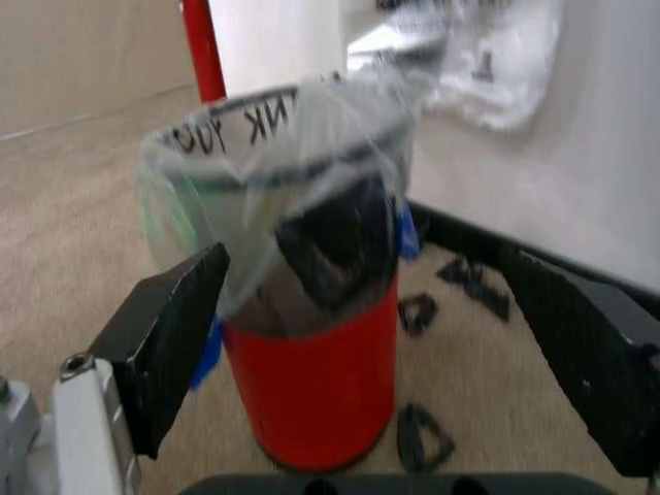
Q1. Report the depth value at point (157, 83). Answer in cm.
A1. 199.6

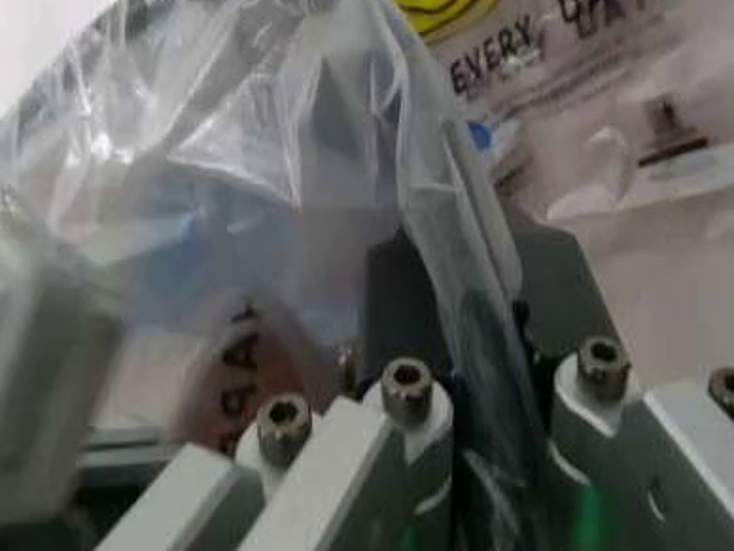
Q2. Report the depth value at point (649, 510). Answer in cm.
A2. 8.3

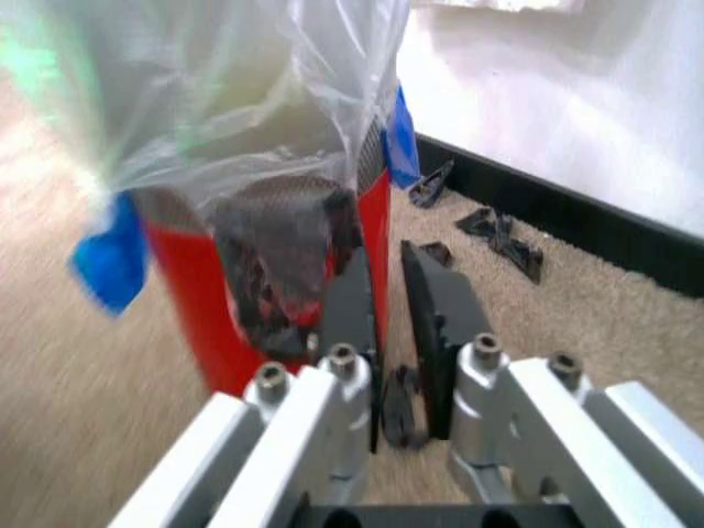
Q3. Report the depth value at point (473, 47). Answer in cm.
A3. 46.1

